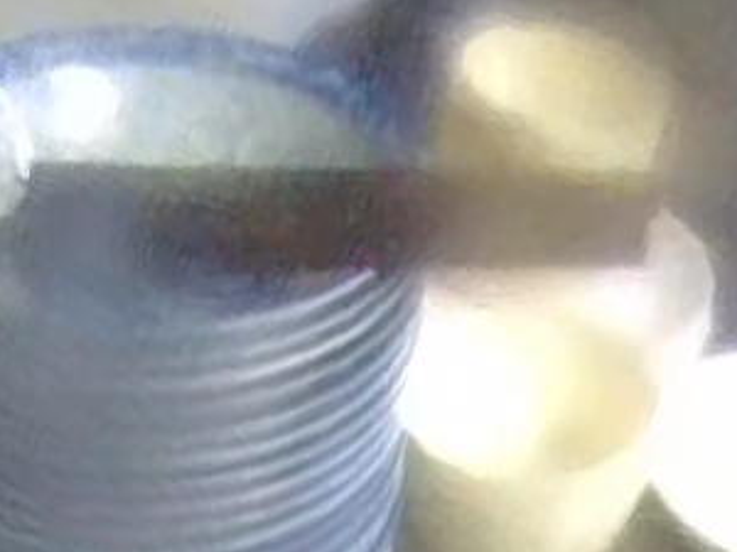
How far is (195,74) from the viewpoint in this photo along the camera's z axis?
610 mm

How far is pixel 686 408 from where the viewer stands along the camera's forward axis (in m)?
0.72

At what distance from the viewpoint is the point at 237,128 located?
0.62 metres

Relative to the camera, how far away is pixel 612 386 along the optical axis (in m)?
0.74

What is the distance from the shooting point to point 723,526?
2.391ft

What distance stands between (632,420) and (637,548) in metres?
0.06

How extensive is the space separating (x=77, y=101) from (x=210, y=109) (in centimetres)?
5.0

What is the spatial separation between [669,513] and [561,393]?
72 millimetres

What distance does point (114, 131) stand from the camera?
2.059 feet

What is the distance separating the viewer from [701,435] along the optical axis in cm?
72.7

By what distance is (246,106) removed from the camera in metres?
0.61

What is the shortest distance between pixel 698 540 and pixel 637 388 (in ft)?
0.24

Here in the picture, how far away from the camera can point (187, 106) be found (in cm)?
61.9

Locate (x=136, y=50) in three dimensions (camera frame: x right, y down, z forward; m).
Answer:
(-0.085, -0.083, 0.606)

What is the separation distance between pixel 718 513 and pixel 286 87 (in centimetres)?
27.9

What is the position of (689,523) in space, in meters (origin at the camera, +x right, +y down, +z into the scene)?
(0.142, 0.110, 0.731)

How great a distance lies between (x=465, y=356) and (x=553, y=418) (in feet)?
0.16

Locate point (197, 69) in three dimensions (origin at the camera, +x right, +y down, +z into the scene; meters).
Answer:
(-0.063, -0.076, 0.609)
